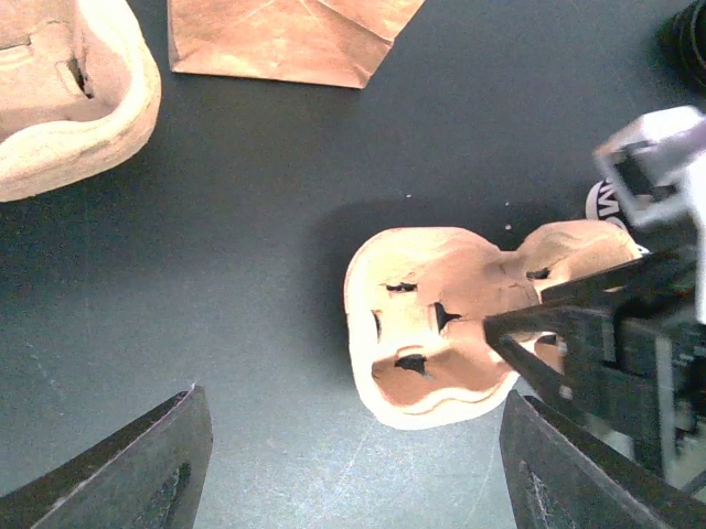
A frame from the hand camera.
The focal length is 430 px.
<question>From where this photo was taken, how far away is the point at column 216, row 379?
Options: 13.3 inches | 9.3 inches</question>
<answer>9.3 inches</answer>
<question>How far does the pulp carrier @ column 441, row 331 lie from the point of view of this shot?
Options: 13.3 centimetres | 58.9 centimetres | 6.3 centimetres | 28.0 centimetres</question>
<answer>28.0 centimetres</answer>
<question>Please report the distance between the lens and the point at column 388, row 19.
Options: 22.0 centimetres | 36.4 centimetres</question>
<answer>22.0 centimetres</answer>
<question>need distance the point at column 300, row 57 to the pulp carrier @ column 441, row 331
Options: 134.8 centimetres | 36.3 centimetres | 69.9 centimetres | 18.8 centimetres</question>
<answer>18.8 centimetres</answer>
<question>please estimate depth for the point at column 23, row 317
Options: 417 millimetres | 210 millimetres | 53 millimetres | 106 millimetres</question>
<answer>210 millimetres</answer>
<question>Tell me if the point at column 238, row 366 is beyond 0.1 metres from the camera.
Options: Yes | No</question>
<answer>Yes</answer>
